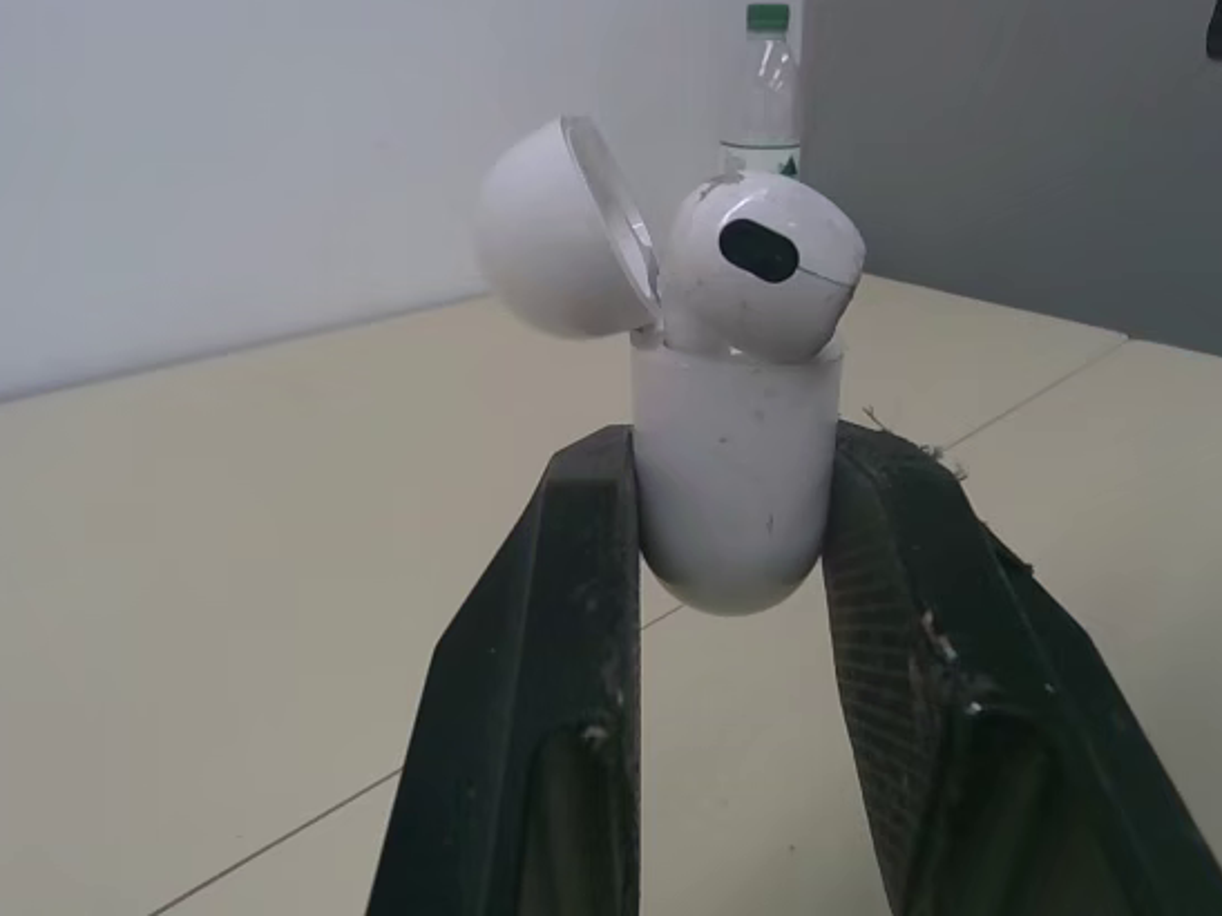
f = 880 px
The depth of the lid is 8 centimetres.
